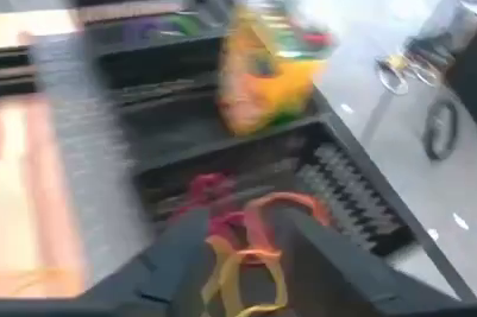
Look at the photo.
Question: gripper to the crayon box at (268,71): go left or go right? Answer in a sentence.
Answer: The side of the gripper that the crayon box at (268,71) is on is the right.

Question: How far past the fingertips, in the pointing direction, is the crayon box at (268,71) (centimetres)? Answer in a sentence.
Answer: The remaining forward travel before the fingers are even with the crayon box at (268,71) is 18.3 cm.

